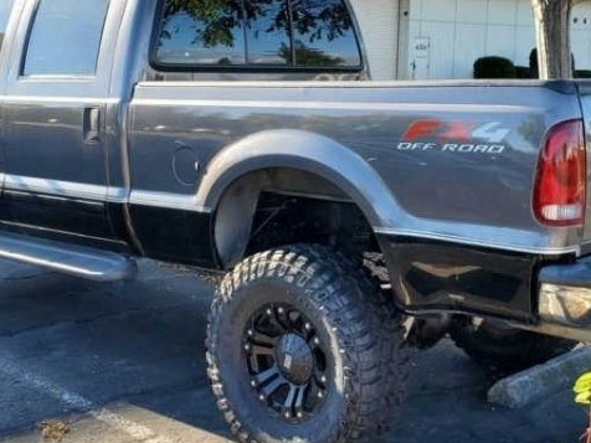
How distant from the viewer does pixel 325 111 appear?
3.52 meters

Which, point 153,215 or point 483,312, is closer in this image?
point 483,312

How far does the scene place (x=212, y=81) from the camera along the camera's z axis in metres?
4.59

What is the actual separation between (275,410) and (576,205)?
5.05 ft

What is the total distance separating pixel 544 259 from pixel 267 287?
117cm

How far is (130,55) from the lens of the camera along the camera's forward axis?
432 centimetres

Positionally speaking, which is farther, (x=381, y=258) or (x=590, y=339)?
(x=381, y=258)

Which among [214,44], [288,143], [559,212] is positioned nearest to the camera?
[559,212]

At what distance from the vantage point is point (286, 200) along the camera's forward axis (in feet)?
13.7

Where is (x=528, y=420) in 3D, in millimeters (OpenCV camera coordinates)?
(1120, 951, 4349)

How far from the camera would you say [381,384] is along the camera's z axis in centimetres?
350

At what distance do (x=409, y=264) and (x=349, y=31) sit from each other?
2.50m

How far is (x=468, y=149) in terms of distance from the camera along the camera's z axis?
3.12 metres

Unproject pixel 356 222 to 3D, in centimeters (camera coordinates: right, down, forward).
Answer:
(28, 0, 408)

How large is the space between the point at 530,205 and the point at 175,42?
2177 millimetres

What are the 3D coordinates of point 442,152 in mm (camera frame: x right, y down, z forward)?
(526, -249, 3182)

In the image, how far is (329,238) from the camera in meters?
4.27

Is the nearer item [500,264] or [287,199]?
[500,264]

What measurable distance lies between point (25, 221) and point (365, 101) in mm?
2383

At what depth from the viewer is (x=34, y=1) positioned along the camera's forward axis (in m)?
4.95

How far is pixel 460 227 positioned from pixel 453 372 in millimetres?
2031

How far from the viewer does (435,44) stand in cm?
2850

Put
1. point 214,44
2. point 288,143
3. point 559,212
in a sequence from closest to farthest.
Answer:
1. point 559,212
2. point 288,143
3. point 214,44
